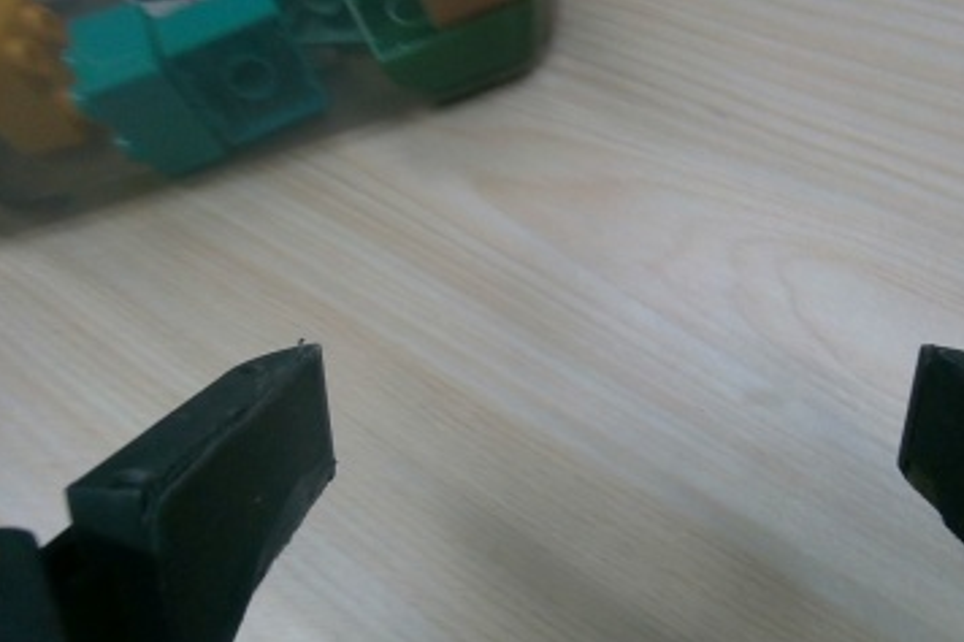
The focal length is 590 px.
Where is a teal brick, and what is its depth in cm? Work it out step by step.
Location: (125, 96)
Edge pixels: (94, 121), (166, 77)
Apparent span = √((166 - 94)² + (121 - 77)²) = 84 px
Physical span ≈ 2.3 cm
Depth = focal length × physical span / apparent span = 590 × 2.3 / 84 = 16.2 cm
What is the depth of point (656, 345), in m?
0.144
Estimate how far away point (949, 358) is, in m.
0.078
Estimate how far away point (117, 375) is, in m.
0.151
